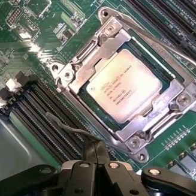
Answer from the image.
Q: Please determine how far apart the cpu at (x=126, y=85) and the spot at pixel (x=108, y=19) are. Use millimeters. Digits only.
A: 48
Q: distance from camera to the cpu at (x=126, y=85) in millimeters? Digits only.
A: 167
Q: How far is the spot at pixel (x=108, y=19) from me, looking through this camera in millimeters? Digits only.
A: 164
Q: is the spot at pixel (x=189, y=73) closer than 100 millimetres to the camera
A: no
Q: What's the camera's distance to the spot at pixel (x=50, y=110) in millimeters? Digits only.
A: 187
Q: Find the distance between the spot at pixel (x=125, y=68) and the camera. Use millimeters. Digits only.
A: 166
